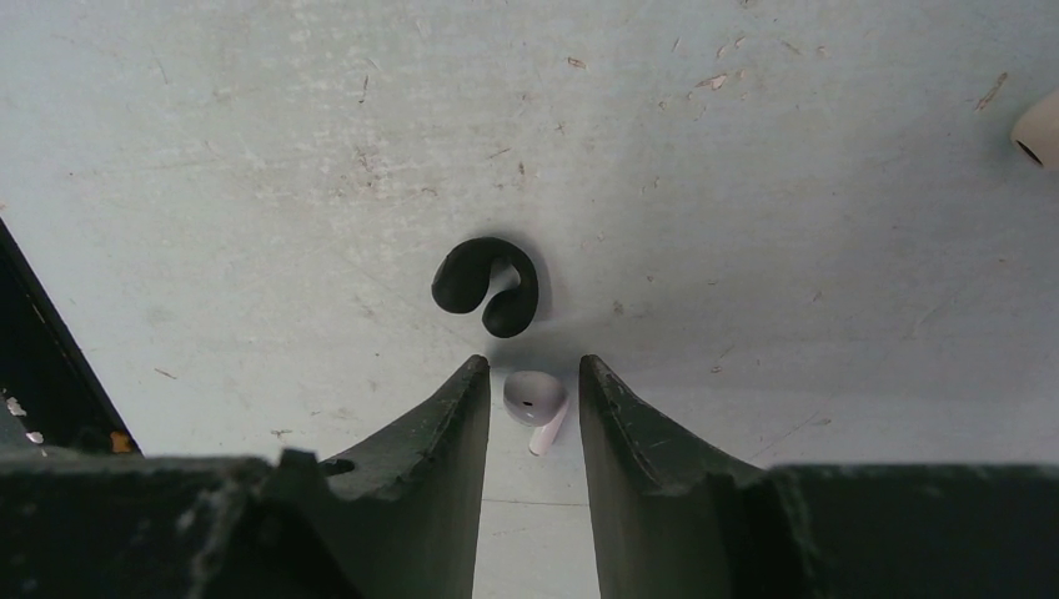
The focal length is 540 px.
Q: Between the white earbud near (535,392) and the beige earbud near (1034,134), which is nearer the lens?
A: The beige earbud.
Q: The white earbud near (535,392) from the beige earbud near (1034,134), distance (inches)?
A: 4.9 in.
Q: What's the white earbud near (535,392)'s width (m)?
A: 0.016 m.
